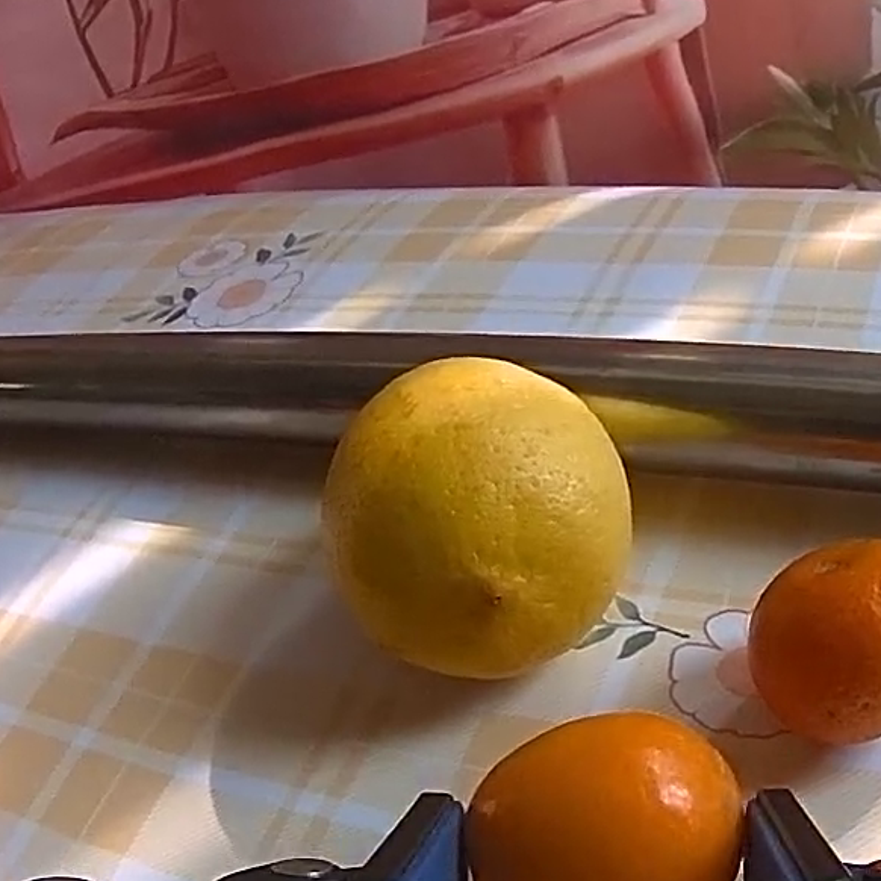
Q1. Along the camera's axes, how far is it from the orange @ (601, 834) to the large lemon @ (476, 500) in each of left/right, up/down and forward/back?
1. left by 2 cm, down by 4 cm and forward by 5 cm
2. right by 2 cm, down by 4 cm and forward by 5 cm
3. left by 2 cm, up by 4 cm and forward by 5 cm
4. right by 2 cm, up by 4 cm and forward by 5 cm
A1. 3

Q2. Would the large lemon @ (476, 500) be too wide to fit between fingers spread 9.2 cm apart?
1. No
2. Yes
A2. 1

